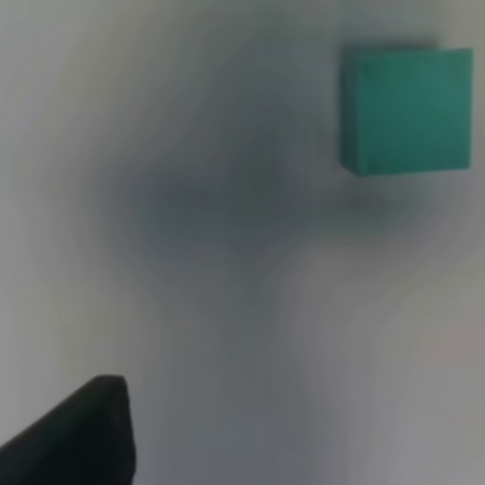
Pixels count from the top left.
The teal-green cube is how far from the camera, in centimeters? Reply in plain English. 20.4 cm or so.
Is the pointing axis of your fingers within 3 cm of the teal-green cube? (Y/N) N
